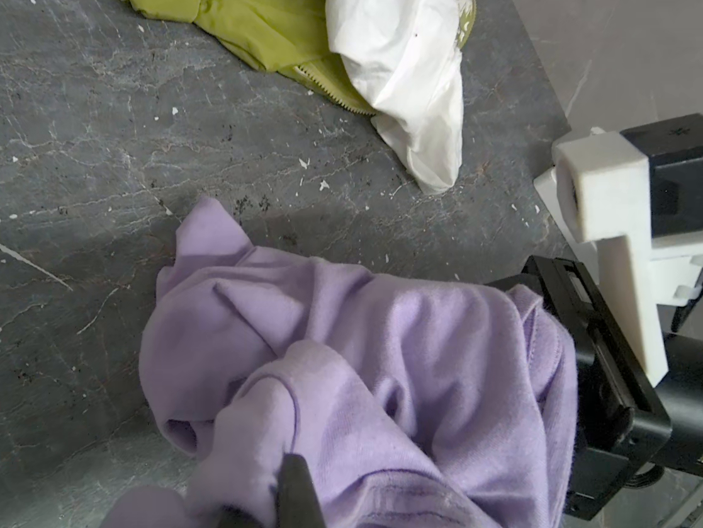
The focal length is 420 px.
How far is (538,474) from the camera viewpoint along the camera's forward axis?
0.16 m

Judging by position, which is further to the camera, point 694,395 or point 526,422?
point 694,395

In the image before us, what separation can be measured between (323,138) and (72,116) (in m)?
0.21

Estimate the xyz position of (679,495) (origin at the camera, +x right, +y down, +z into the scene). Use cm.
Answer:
(33.3, 22.5, 52.5)

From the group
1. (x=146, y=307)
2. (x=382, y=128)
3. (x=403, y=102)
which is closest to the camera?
(x=146, y=307)

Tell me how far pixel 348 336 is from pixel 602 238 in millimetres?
108

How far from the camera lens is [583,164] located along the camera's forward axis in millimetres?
175

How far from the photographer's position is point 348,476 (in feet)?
0.34

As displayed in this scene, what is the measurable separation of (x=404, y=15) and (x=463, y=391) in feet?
1.01

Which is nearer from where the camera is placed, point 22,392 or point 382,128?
point 22,392

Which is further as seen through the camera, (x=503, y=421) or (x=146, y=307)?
(x=146, y=307)

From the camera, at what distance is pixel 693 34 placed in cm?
63.4

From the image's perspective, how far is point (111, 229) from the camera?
9.46 inches

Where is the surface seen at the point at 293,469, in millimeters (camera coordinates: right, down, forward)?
(-12, 39, 87)

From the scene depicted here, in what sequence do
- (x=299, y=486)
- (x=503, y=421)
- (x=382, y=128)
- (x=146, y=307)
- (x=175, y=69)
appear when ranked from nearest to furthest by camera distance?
(x=299, y=486) < (x=503, y=421) < (x=146, y=307) < (x=175, y=69) < (x=382, y=128)

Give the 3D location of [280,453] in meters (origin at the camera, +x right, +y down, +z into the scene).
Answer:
(-0.015, 0.037, 0.088)

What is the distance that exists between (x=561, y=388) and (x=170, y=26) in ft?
1.12

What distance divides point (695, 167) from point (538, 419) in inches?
3.82

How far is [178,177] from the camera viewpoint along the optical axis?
0.28 m

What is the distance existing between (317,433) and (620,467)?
14.5cm

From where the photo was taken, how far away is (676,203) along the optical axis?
0.575 feet

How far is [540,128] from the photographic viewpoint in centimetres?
64.8

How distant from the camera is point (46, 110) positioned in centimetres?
23.5
